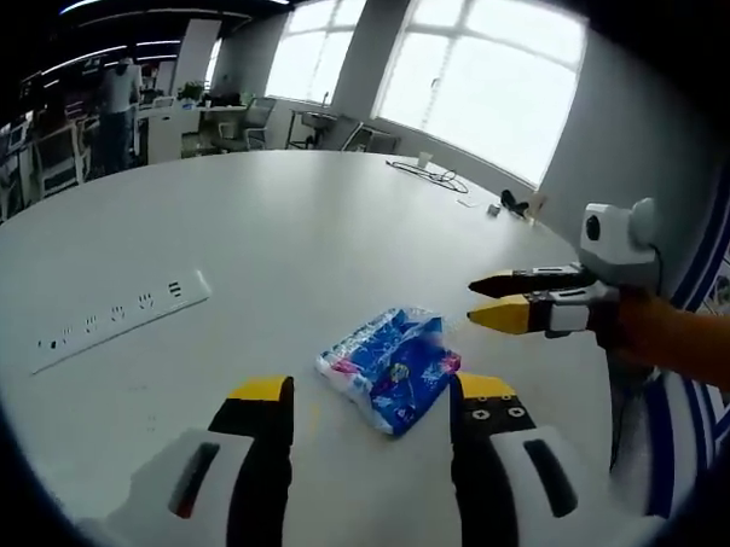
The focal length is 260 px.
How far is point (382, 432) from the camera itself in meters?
0.189

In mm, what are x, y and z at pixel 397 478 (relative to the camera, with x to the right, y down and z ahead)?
(24, 168, 156)

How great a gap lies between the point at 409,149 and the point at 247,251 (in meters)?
2.188

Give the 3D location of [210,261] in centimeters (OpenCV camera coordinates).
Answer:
(-20.4, -1.4, 29.3)

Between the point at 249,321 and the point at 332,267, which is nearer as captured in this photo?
the point at 249,321

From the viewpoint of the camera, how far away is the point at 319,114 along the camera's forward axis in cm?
242.9

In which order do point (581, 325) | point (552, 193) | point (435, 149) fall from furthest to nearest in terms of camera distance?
point (435, 149) → point (552, 193) → point (581, 325)

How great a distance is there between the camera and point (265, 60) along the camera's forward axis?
299.4 centimetres

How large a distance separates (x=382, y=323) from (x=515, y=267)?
1.475 feet

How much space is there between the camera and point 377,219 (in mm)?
537

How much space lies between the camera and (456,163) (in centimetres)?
191.5

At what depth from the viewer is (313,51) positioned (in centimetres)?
241.9

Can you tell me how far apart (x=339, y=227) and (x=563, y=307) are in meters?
0.387

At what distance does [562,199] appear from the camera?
4.578ft

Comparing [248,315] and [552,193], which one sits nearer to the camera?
[248,315]

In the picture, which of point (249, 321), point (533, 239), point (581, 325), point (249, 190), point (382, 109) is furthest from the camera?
point (382, 109)

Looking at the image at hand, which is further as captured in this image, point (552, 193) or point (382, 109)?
point (382, 109)

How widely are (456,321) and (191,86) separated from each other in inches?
140.88

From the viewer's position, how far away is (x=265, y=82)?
3.157 m

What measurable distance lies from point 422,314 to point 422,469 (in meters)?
0.169

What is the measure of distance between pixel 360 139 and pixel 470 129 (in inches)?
37.13

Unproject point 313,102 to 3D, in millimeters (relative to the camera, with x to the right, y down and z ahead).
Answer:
(-679, -2198, 2691)

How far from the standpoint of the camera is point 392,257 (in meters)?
0.424
